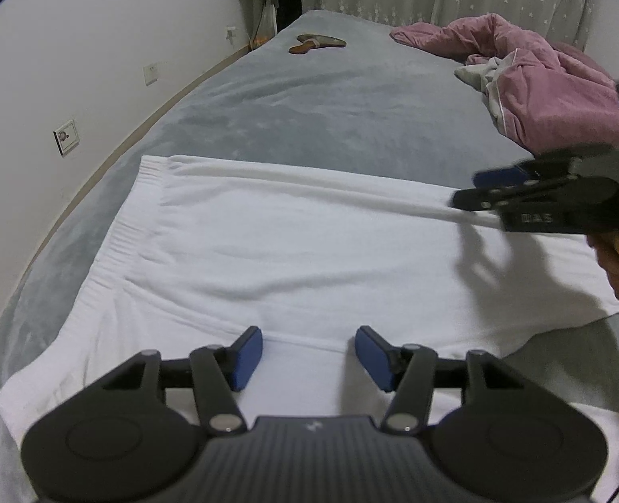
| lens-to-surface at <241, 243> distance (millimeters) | 188 |
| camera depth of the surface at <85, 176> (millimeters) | 781 |
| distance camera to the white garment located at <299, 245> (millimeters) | 194 |
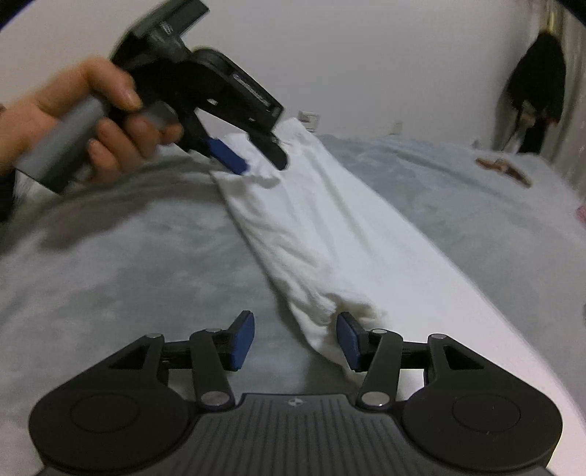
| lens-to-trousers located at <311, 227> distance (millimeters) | 228 |
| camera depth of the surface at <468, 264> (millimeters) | 238 |
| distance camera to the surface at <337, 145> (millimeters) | 375 |
